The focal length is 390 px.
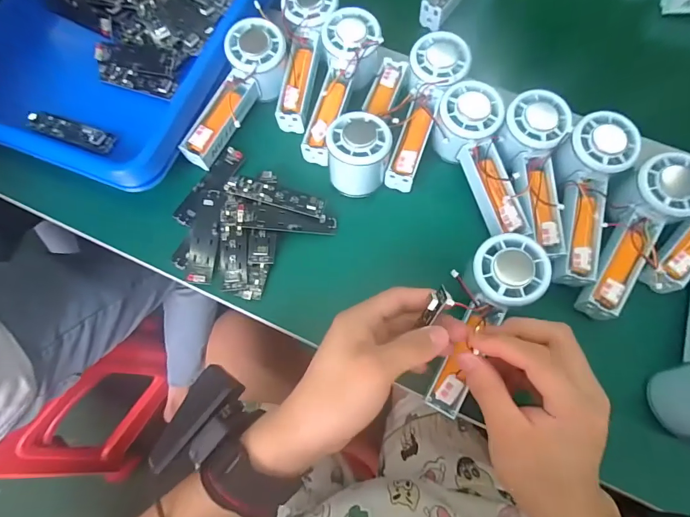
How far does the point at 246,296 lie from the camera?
0.352 metres

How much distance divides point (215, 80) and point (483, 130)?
26.2 cm

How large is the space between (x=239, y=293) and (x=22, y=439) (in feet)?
1.808

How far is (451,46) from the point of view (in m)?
0.381

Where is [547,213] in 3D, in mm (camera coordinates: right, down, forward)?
(184, -41, 357)

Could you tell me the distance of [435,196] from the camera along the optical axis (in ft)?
1.392

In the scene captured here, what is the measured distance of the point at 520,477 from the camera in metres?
0.251

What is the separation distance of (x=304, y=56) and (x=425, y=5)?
162mm

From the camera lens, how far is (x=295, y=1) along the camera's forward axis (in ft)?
1.324

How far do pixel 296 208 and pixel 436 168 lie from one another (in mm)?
155

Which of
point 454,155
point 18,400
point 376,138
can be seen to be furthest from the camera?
point 18,400

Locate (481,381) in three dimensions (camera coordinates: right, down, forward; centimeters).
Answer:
(9.3, 8.4, 26.6)

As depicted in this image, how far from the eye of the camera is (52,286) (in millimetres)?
570

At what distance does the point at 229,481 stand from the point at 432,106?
0.364 meters

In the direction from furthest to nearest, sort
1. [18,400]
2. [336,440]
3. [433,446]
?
[18,400], [433,446], [336,440]

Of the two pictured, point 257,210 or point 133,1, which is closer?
point 257,210

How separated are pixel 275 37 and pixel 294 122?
8.0cm

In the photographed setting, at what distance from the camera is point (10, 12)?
1.393 feet

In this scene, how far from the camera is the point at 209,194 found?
0.380 meters

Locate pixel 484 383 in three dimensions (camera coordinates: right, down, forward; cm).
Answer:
(9.4, 8.5, 26.5)

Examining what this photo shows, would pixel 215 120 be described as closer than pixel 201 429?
No

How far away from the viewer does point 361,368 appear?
0.243 meters

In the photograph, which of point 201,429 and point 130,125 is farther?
point 130,125
